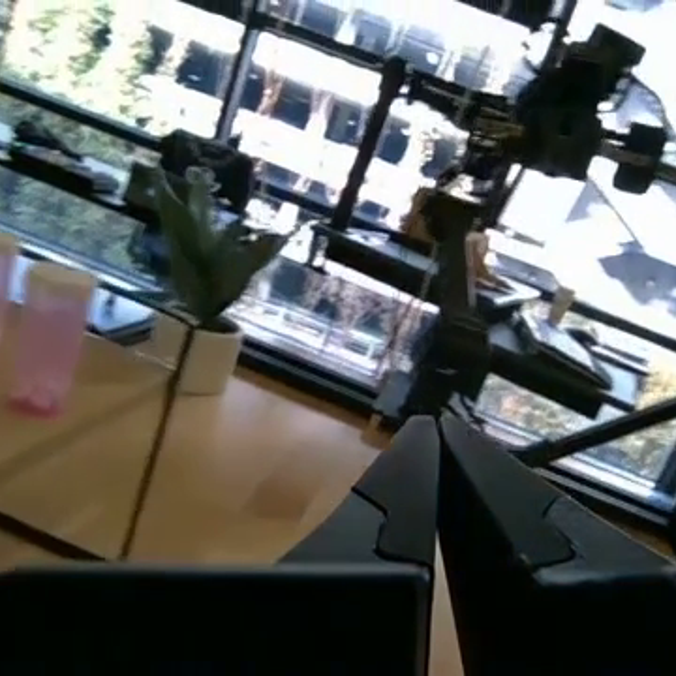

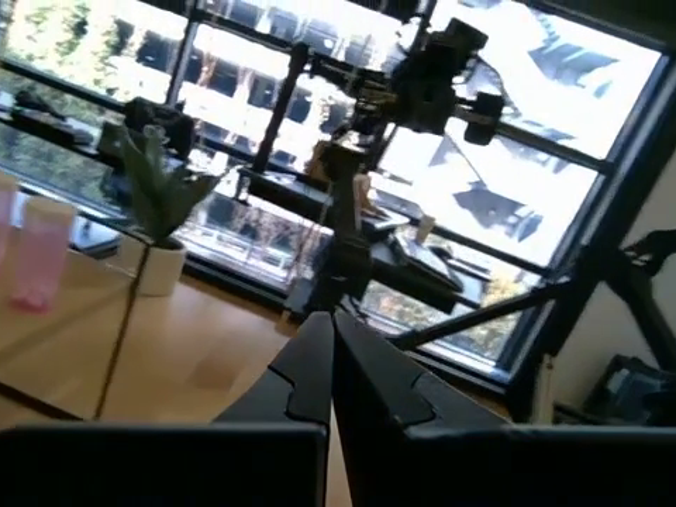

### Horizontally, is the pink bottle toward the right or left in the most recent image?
left

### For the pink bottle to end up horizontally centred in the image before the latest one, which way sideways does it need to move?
right

